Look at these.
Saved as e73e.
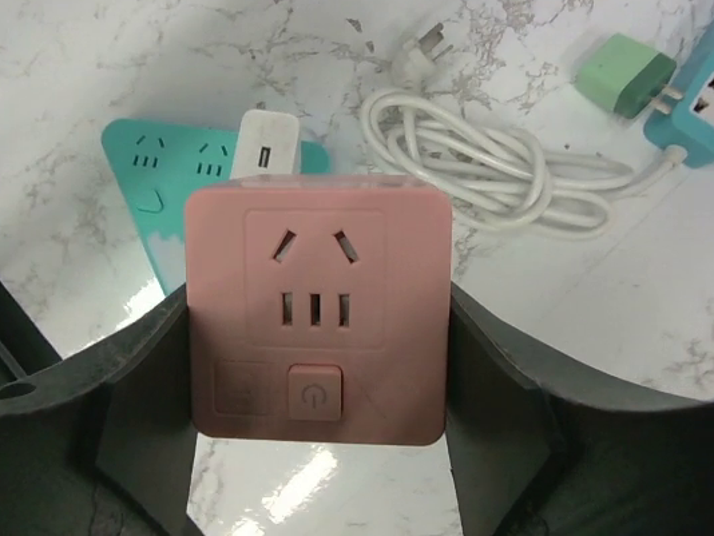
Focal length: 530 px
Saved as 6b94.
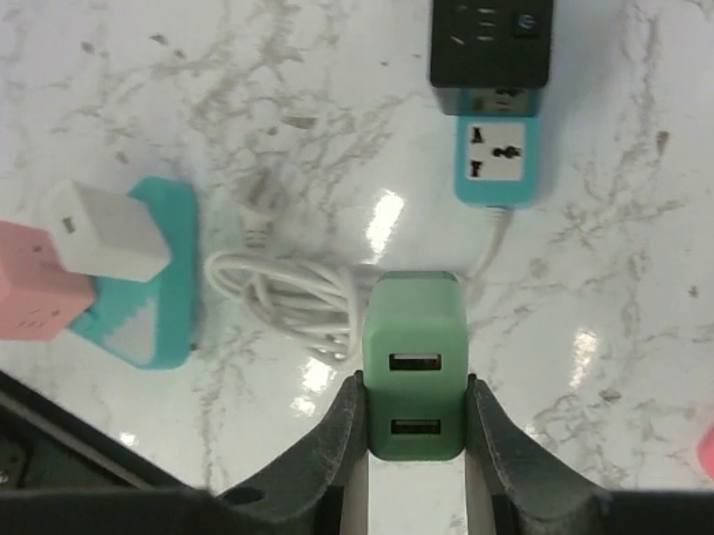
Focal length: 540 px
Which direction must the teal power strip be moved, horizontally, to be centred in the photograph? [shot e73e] Right
